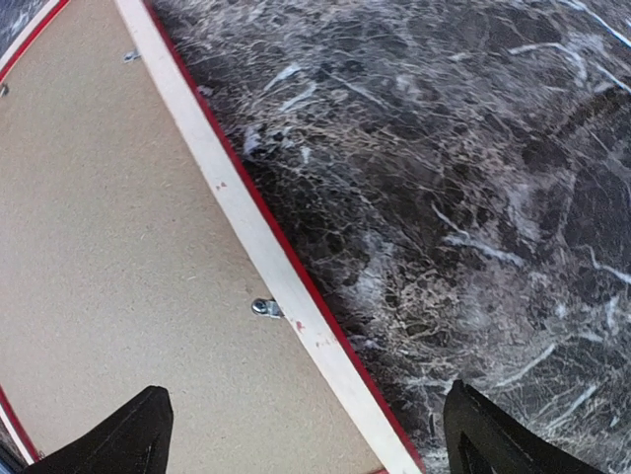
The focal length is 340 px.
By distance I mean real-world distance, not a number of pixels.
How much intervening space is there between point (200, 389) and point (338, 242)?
0.115 metres

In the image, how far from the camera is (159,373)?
180 millimetres

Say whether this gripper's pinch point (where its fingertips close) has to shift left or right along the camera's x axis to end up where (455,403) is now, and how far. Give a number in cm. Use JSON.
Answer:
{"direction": "right", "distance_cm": 4.5}

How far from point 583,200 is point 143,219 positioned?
252mm

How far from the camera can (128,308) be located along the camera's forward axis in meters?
0.182

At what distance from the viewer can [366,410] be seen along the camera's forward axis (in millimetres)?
155

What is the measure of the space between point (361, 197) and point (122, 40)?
0.188 m

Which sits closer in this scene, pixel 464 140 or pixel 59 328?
pixel 464 140

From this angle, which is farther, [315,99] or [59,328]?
[59,328]

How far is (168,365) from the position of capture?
0.585 ft

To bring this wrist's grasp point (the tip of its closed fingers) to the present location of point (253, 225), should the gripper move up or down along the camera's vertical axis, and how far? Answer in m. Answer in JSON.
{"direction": "up", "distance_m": 0.058}

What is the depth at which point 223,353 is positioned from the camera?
0.566 ft

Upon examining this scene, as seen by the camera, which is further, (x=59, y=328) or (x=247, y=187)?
(x=59, y=328)

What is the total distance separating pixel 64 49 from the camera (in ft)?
0.612

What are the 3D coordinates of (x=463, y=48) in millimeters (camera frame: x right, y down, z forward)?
(88, -105, 155)

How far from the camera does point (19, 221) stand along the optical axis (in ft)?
0.652

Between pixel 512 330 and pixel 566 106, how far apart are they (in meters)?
0.133

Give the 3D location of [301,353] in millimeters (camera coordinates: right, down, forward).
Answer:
(-3, 59, 166)

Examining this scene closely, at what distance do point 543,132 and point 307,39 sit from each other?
5.63 inches

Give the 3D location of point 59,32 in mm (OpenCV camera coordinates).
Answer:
(-201, -166, 188)

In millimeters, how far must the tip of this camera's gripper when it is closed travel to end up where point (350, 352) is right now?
69

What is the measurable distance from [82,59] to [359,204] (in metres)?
0.219

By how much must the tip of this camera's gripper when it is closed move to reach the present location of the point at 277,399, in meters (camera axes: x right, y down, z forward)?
(-0.016, 0.035, 0.075)

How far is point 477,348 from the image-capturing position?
15.8cm

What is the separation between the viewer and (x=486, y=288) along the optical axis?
0.157m
